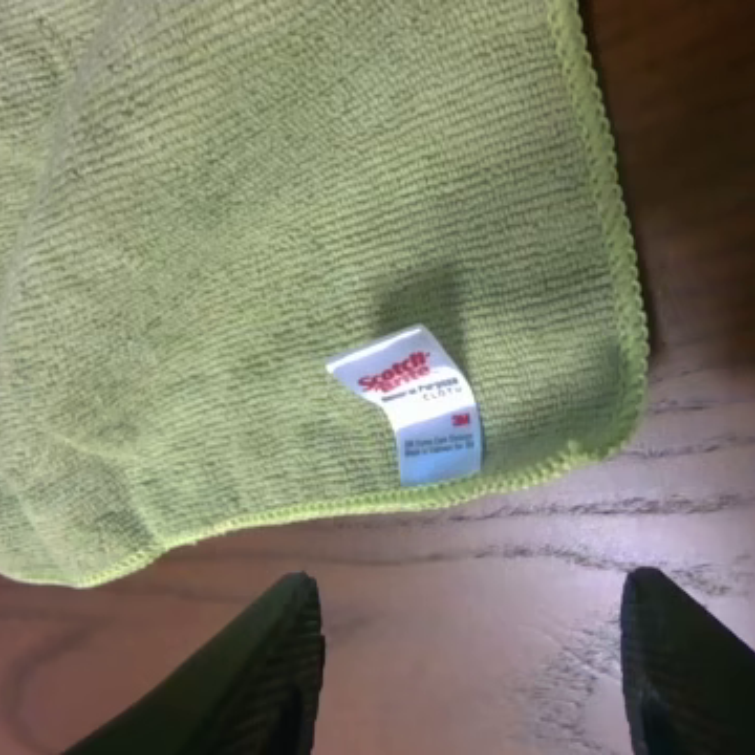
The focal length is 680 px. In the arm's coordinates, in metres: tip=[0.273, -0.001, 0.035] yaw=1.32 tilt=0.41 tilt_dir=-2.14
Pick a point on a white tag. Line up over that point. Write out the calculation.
White tag: pixel (399, 370)
Going straight down, the gripper lands at: (548, 489)
Gap right in the image ≈ -0.033 m
Gap up in the image ≈ 0.019 m
Image right, in the arm's axes = (cos(yaw), sin(yaw)) = (cos(1.32), sin(1.32)) = (0.248, 0.969)
Image up, in the arm's axes = (-sin(yaw), cos(yaw)) = (-0.969, 0.248)
Move = gap right × image right + gap up × image up = -0.033 × (0.248, 0.969) + 0.019 × (-0.969, 0.248) = (-0.027, -0.027) m
Goal = tip + move = (0.273, -0.001) + (-0.027, -0.027) = (0.246, -0.028) m
Distance to move = √((-0.027)² + (-0.027)²) = 0.038 m
Lined up to begin with (within 0.02 m)? 0.038 ≥ 0.02, so no
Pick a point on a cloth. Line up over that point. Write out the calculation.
Cloth: pixel (143, 196)
Going straight down, the gripper lands at: (548, 489)
Gap right in the image ≈ -0.098 m
Gap up in the image ≈ 0.053 m
Image right, in the arm's axes = (cos(yaw), sin(yaw)) = (cos(1.32), sin(1.32)) = (0.248, 0.969)
Image up, in the arm's axes = (-sin(yaw), cos(yaw)) = (-0.969, 0.248)
Move = gap right × image right + gap up × image up = -0.098 × (0.248, 0.969) + 0.053 × (-0.969, 0.248) = (-0.076, -0.082) m
Goal = tip + move = (0.273, -0.001) + (-0.076, -0.082) = (0.197, -0.083) m
Distance to move = √((-0.076)² + (-0.082)²) = 0.112 m
Lined up to begin with (within 0.02 m)? 0.112 ≥ 0.02, so no
